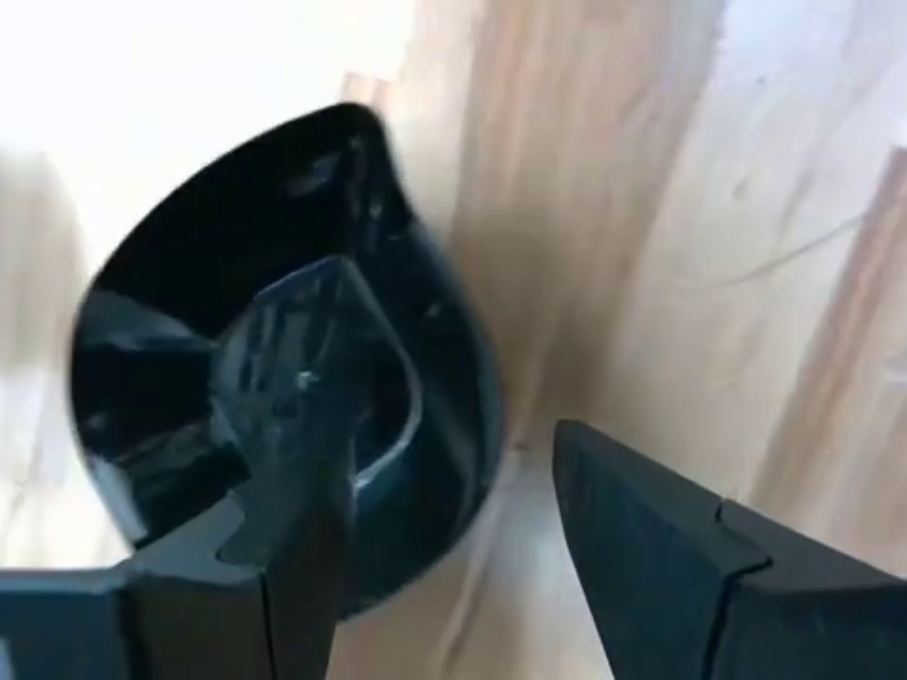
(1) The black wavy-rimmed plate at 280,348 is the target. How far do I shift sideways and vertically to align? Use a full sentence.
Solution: To line the gripper up with the black wavy-rimmed plate at 280,348, it should move 0.034 meters left and 0.015 meters up.
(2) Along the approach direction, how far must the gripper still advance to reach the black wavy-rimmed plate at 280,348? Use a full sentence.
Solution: Along the tool axis, the black wavy-rimmed plate at 280,348 sits beyond the tool tip by 0.012 meters.
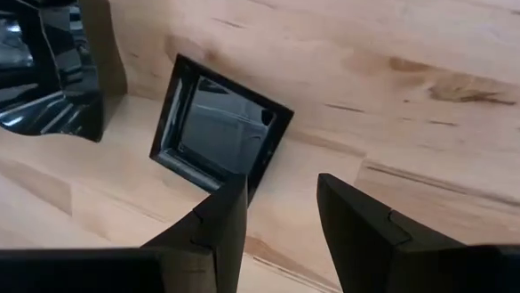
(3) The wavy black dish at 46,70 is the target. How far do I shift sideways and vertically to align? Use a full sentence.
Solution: To line the gripper up with the wavy black dish at 46,70, it should move 0.145 meters left and 0.031 meters up.
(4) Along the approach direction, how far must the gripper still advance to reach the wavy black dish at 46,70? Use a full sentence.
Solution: Along the tool axis, the wavy black dish at 46,70 sits beyond the tool tip by 0.087 meters.
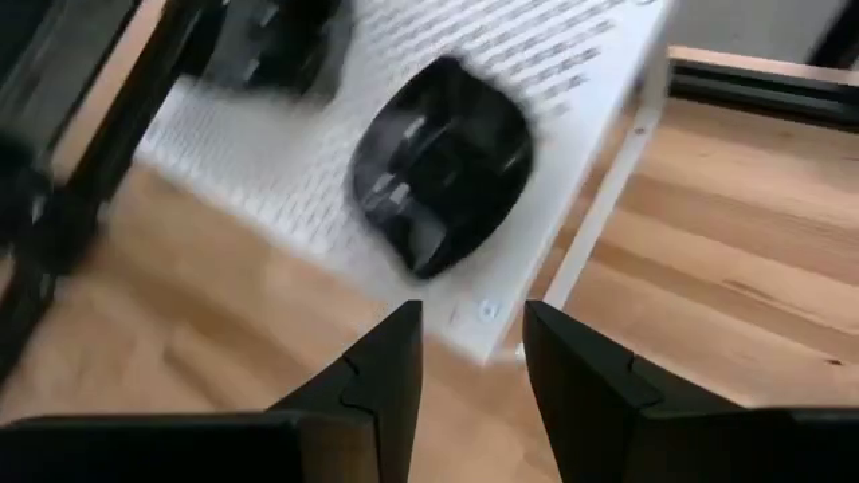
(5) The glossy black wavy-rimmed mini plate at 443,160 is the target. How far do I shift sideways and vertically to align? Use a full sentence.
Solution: To line the gripper up with the glossy black wavy-rimmed mini plate at 443,160, it should move 0.008 meters left and 0.021 meters up.
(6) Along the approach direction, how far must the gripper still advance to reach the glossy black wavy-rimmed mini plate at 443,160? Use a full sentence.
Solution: Along the tool axis, the glossy black wavy-rimmed mini plate at 443,160 sits beyond the tool tip by 0.105 meters.
